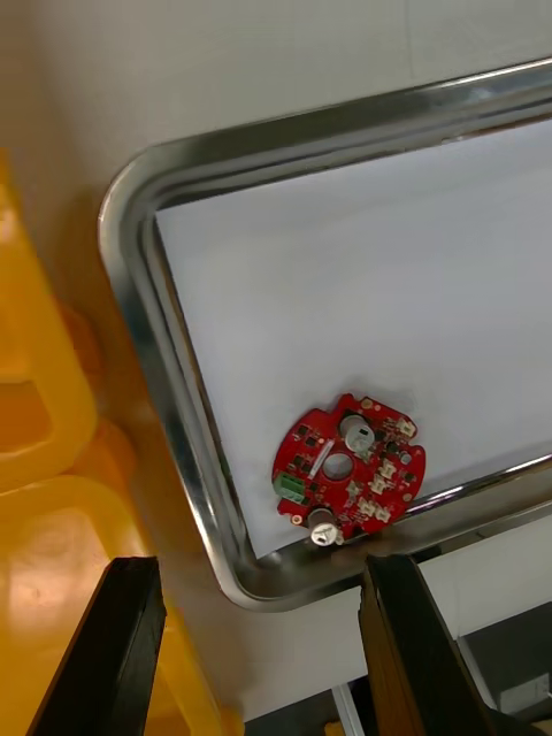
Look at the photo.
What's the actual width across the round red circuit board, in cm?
8.6 cm

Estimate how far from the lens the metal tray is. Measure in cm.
20.1 cm

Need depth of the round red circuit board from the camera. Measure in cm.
27.0 cm

